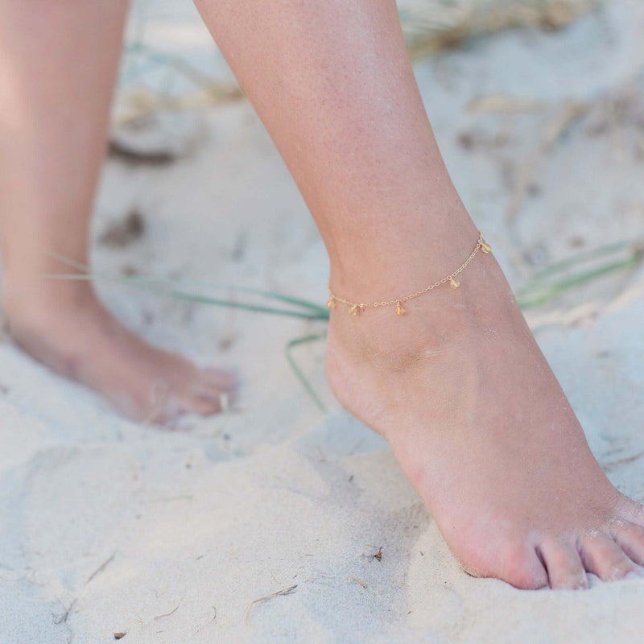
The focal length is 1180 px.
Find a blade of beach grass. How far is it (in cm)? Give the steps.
Location: (200, 299)
Edge pixels: (50, 274), (328, 318)
Size in the image = √((328 − 50)² + (318 − 274)²) = 281 px
True size ≈ 14.1 cm
Depth = focal length × true size ÷ size in the image = 1180 × 14.1 ÷ 281 = 59.2 cm
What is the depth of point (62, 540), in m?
0.51
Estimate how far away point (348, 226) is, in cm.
48.9
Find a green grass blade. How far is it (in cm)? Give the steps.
Location: (570, 282)
Edge pixels: (517, 300), (637, 258)
Size in the image = √((637 − 517)² + (300 − 258)²) = 127 px
True size ≈ 7.1 cm
Depth = focal length × true size ÷ size in the image = 1180 × 7.1 ÷ 127 = 66.0 cm
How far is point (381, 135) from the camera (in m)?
0.47
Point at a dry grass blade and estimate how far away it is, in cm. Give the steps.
Location: (268, 598)
Edge pixels: (246, 611), (296, 584)
Size in the image = √((296 − 246)² + (611 − 584)²) = 57 px
True size ≈ 2.2 cm
Depth = focal length × true size ÷ size in the image = 1180 × 2.2 ÷ 57 = 45.5 cm
